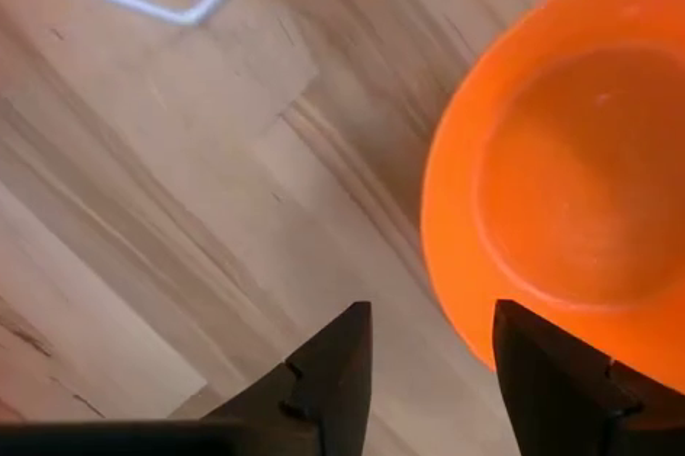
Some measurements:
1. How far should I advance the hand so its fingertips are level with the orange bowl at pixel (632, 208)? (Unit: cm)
~5.6 cm
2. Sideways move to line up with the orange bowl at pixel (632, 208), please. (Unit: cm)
right 6.9 cm
